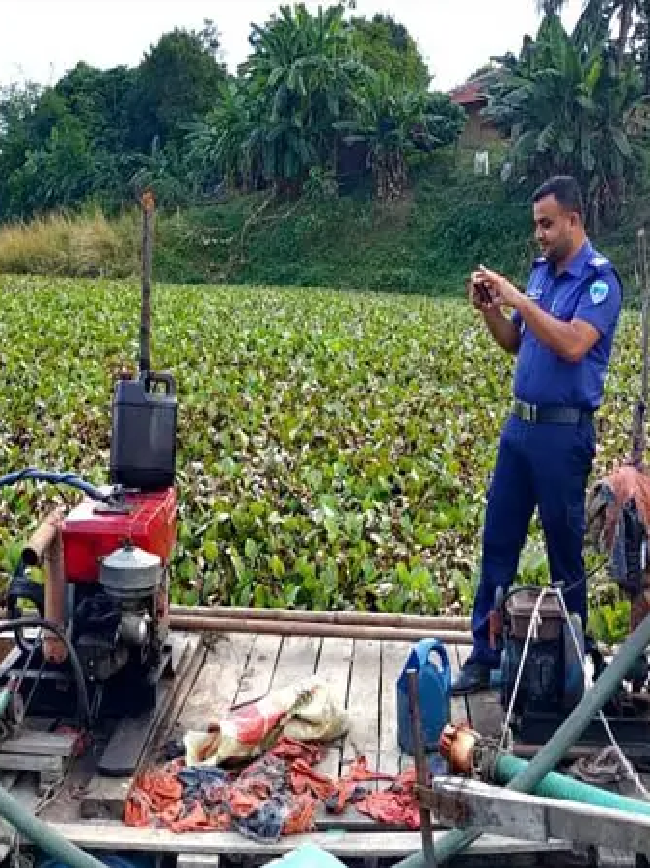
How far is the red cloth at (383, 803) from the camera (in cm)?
291.4
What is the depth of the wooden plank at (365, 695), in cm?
359.3
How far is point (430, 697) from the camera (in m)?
3.201
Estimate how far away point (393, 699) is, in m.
3.477
